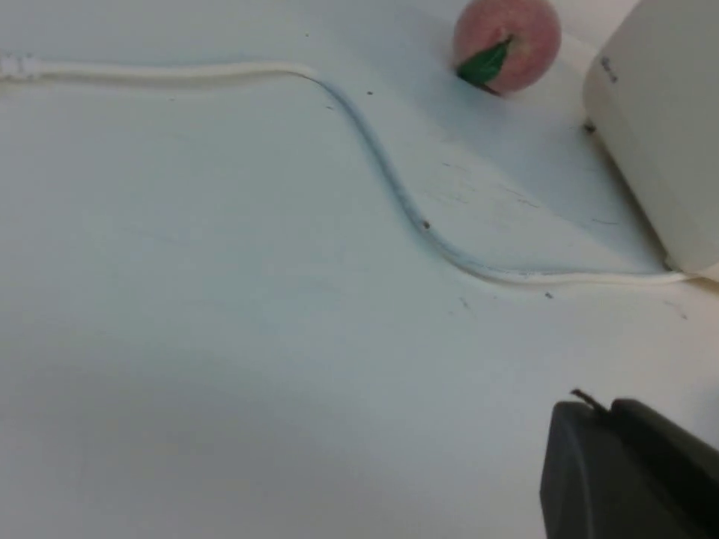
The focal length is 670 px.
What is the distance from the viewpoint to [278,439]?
0.230m

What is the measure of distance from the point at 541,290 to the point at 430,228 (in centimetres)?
6.9

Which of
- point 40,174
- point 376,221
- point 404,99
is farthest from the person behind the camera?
point 404,99

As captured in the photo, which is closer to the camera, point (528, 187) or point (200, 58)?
point (200, 58)

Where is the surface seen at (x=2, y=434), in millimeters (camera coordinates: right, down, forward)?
(-103, 48, 192)

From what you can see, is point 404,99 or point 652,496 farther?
point 404,99

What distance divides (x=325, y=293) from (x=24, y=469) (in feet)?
0.454

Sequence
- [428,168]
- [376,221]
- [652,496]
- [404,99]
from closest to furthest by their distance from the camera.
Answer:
[652,496]
[376,221]
[428,168]
[404,99]

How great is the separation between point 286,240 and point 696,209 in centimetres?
26.0

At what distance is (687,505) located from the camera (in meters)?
0.088

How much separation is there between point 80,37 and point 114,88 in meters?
0.037

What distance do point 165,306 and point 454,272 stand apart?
0.152m

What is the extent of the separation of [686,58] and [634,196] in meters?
0.093

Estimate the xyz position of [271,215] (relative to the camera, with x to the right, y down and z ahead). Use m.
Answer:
(-0.041, -0.025, 0.312)

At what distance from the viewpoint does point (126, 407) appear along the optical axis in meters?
0.214

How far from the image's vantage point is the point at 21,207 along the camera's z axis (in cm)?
25.2

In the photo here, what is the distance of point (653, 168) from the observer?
0.452m

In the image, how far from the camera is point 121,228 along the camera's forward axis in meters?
0.266

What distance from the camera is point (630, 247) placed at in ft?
1.451

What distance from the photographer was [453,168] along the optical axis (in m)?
0.417

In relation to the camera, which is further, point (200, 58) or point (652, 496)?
point (200, 58)

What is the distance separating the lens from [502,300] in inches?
13.51

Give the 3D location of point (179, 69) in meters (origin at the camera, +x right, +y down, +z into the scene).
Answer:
(-0.095, -0.105, 0.355)
